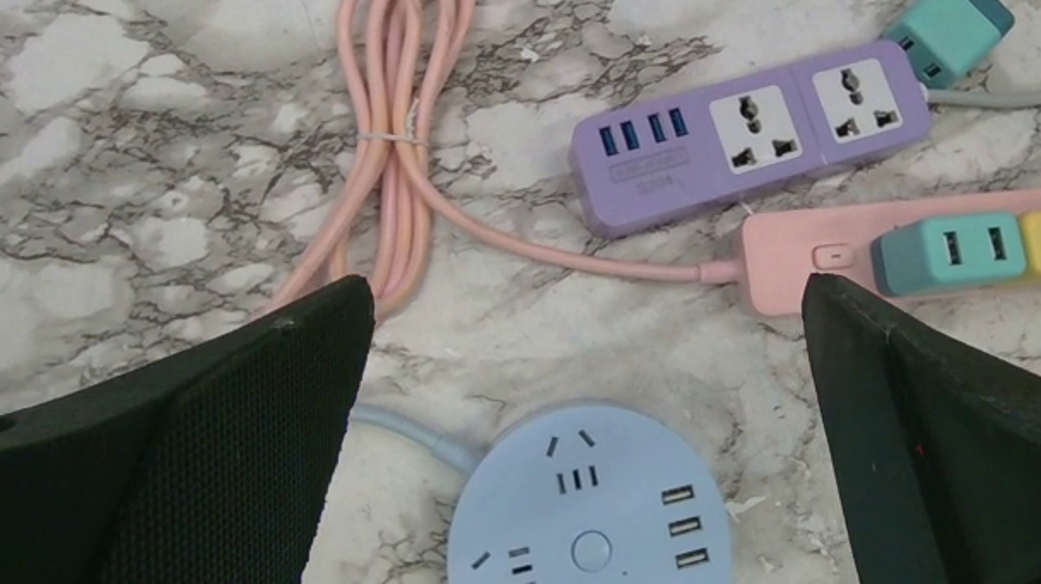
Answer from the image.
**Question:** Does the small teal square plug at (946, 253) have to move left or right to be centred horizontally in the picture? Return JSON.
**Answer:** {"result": "left"}

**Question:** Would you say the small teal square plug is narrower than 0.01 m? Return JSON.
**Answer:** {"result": false}

